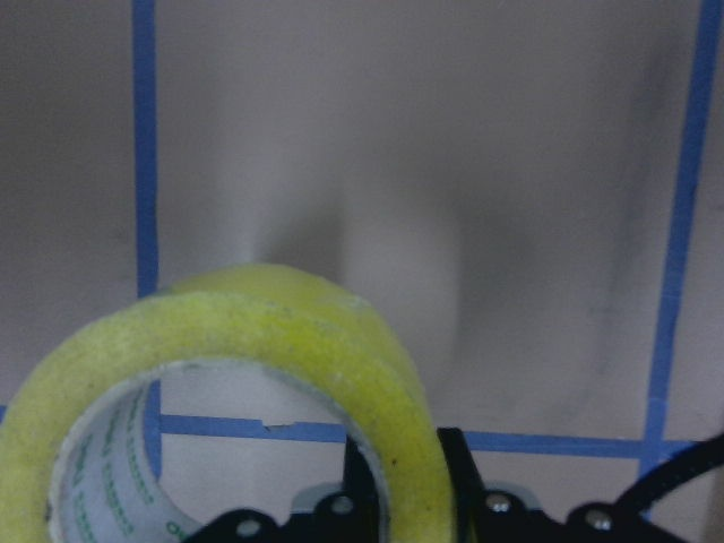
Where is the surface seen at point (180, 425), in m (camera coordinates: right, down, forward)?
(-0.091, 0.076, 0.260)

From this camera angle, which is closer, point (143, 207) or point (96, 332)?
point (96, 332)

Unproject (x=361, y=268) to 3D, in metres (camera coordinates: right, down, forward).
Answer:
(-0.001, -0.001, 0.246)

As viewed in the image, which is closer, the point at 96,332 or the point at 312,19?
the point at 96,332

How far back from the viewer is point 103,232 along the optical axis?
244 millimetres

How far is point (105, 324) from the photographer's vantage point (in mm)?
112

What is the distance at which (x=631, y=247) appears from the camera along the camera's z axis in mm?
243

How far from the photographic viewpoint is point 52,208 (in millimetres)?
242

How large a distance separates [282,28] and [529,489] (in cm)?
24.7

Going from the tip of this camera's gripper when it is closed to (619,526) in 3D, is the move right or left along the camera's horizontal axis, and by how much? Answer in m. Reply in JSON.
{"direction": "right", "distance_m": 0.038}

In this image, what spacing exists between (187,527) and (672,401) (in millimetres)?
225

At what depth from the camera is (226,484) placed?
26.5 cm

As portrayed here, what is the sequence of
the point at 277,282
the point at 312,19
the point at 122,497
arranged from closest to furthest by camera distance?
the point at 122,497 < the point at 277,282 < the point at 312,19

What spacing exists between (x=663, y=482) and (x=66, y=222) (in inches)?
12.24

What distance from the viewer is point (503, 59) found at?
0.753ft

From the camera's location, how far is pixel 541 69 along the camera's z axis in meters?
0.230

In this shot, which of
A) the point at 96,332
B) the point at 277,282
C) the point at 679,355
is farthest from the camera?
the point at 679,355

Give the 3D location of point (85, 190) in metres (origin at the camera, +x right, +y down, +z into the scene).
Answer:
(-0.128, -0.037, 0.241)

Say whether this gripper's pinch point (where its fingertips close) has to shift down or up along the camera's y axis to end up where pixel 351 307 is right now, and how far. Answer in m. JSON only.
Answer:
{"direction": "up", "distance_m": 0.045}

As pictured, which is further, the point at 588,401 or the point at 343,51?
the point at 588,401

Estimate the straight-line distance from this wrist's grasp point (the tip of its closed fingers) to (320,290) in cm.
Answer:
6.9

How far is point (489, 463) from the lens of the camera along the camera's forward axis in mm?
261

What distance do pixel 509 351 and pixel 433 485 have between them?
0.467 ft

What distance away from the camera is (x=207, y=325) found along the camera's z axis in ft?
0.363

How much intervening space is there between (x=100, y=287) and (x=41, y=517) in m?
0.152

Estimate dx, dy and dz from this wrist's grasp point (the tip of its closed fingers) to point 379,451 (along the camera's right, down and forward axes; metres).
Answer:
(-0.008, -0.018, -0.044)

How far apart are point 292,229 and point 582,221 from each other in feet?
0.436
